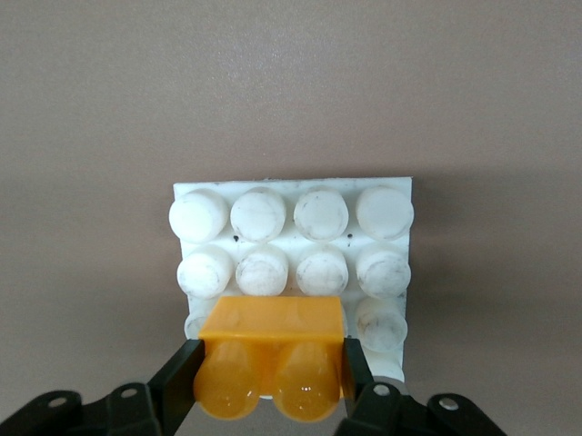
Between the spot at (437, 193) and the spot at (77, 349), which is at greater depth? The spot at (77, 349).
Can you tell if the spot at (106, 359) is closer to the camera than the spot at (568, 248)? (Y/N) N.
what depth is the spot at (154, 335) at 8.9 in.
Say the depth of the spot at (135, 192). 7.8 in.
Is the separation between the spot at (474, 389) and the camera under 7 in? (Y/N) N.
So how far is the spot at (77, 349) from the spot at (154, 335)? 2.2 in.
